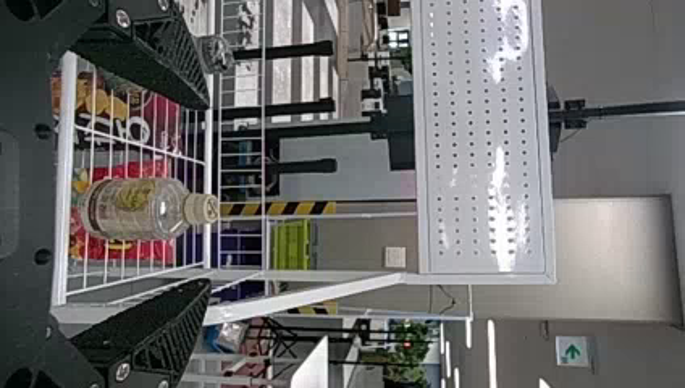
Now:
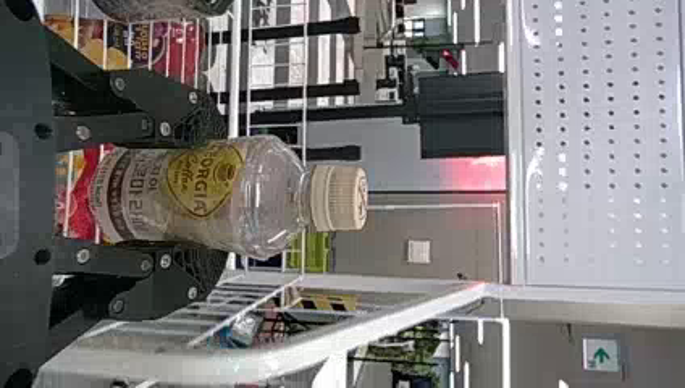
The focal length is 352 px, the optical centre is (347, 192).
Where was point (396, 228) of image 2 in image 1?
[374, 235]
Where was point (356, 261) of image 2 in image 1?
[337, 267]
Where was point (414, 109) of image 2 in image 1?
[381, 126]
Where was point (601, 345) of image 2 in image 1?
[572, 341]
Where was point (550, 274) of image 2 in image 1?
[446, 264]
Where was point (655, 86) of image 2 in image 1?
[518, 123]
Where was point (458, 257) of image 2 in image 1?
hidden
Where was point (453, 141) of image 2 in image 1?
hidden
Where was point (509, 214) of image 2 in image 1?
[417, 219]
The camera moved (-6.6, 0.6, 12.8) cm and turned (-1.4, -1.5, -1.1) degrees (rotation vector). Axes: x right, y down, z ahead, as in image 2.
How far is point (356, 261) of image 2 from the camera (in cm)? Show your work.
Match in image 1: (337, 267)
Lens distortion: small
Without the rotation = (337, 267) rotated by (1.4, 1.5, 1.1) degrees = (345, 258)
Parallax in x = 345 − 356 = -11 px
Pixels from centre = 345 − 347 = -2 px
Depth = (focal length × move right − pixels from centre × move ahead) ÷ parallax = (352 × (-6.6) − (-2) × 12.8) ÷ (-11) = (-2323.2 − (-25.6)) ÷ (-11) = -2297.6 ÷ (-11) = 208.9 cm
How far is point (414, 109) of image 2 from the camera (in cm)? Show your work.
Match in image 1: (381, 126)
Lens distortion: small
Without the rotation = (381, 126) rotated by (1.4, 1.5, 1.1) degrees = (392, 118)
Parallax in x = 392 − 414 = -22 px
Pixels from centre = 392 − 347 = 45 px
Depth = (focal length × move right − pixels from centre × move ahead) ÷ parallax = (352 × (-6.6) − 45 × 12.8) ÷ (-22) = (-2323.2 − 576) ÷ (-22) = -2899.2 ÷ (-22) = 131.8 cm
